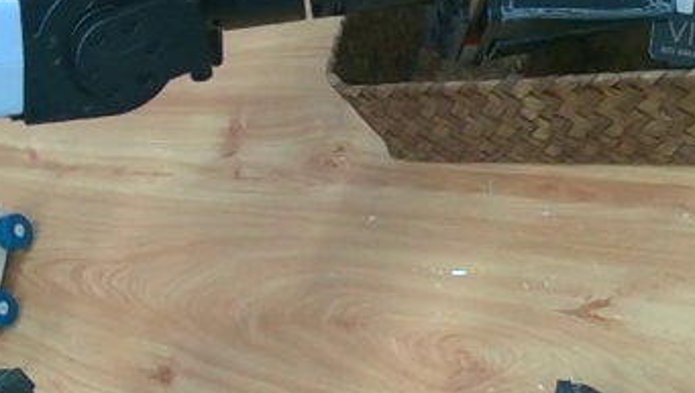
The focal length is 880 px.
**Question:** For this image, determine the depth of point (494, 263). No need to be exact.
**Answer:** 18 in

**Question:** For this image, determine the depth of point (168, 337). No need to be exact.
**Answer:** 22 in

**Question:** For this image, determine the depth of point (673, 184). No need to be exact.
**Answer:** 17 in

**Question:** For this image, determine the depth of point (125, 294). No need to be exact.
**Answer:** 23 in

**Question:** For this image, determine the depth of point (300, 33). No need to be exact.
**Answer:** 24 in

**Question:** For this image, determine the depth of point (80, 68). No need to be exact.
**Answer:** 13 in

